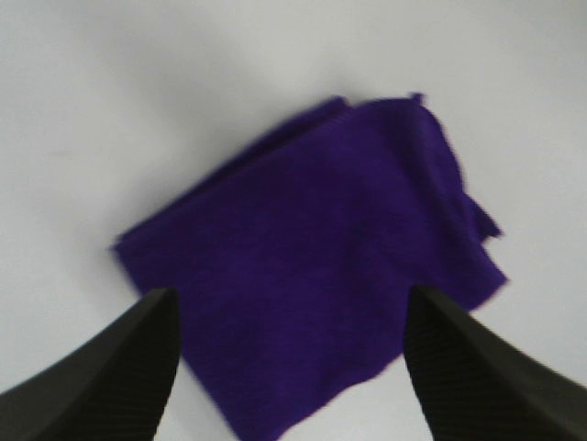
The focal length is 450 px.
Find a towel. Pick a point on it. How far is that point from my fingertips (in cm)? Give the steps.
Where the fingertips would meet: pixel (291, 319), depth ≈ 12.1 cm
Towel: pixel (311, 276), depth ≈ 24.2 cm
Ahead = object depth − fingertip depth = 24.2 − 12.1 = 12.1 cm
Right of the fingertips ≈ 1.1 cm
Down from the fingertips ≈ 0.9 cm
Straight-line distance = √(ahead² + right² + down²) = √(12.1² + 1.1² + 0.9²) = 12.2 cm
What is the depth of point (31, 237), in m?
0.213
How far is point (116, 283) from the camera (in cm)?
22.2
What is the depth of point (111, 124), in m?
0.223
